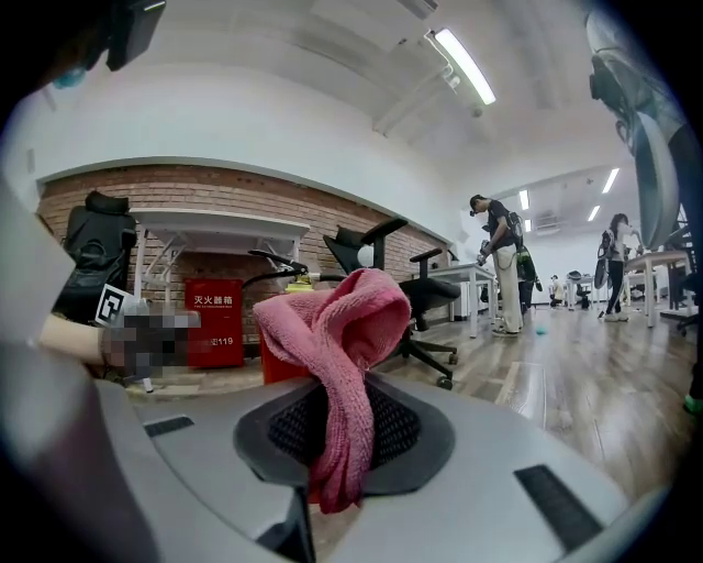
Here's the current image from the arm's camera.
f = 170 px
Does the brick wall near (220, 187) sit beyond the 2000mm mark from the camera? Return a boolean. false
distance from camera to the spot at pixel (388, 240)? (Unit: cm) It's roughly 189.0cm from the lens.
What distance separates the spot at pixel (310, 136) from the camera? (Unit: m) I'd estimate 1.320m.
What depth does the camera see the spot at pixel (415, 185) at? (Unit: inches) I'd estimate 87.3in.
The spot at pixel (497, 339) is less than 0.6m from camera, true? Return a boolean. false
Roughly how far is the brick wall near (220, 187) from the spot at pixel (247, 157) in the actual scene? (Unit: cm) They're about 32.0cm apart.
